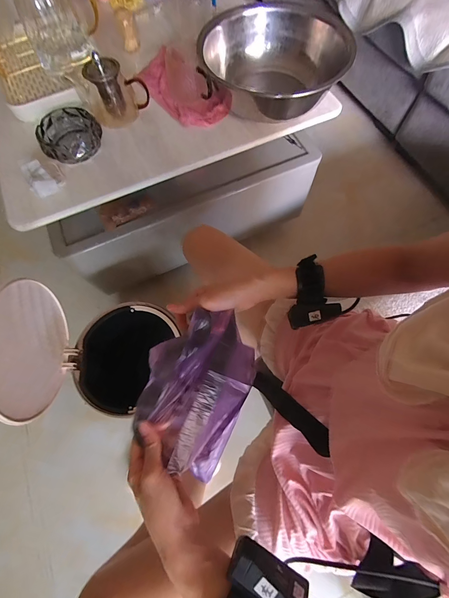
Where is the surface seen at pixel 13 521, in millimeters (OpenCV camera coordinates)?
(-556, 587, 735)

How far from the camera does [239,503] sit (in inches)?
15.55

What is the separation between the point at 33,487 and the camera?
2.473 feet

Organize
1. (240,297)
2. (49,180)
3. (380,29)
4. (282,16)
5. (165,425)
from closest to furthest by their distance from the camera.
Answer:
1. (165,425)
2. (240,297)
3. (49,180)
4. (282,16)
5. (380,29)

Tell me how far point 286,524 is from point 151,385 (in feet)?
0.859

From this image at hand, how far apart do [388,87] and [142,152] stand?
1.169m

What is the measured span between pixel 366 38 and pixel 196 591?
1.679 meters

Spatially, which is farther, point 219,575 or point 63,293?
point 63,293

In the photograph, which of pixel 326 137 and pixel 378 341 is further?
pixel 326 137

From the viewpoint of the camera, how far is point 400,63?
3.509 feet

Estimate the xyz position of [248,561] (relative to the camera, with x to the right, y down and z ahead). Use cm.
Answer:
(2.0, 22.3, 23.6)

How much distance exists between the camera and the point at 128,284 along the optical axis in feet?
2.871

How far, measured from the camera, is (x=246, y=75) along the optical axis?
696 millimetres

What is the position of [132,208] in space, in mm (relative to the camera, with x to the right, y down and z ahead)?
(-229, -225, 692)

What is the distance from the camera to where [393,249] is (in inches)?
13.36

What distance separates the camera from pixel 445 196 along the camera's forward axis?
108.1 centimetres

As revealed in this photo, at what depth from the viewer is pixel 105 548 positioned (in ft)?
2.378

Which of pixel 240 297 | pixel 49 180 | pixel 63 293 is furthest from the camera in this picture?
pixel 63 293

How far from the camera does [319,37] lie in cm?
63.2

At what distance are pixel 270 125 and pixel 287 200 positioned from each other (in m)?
0.279

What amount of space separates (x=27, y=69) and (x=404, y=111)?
135.0cm

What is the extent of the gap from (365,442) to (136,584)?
13.88 inches

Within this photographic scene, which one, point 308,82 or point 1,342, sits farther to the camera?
point 308,82
